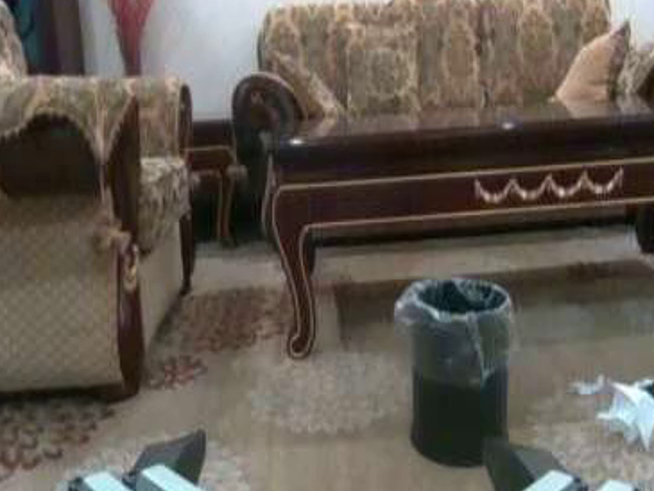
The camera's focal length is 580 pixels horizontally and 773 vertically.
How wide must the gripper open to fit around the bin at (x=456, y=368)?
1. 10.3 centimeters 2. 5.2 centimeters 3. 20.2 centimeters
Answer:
3.
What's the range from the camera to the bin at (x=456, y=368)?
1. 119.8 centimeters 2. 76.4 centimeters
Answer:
1.
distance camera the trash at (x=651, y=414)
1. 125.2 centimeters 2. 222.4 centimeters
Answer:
1.
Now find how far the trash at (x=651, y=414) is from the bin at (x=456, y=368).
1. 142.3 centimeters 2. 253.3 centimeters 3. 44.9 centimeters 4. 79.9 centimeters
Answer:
3.
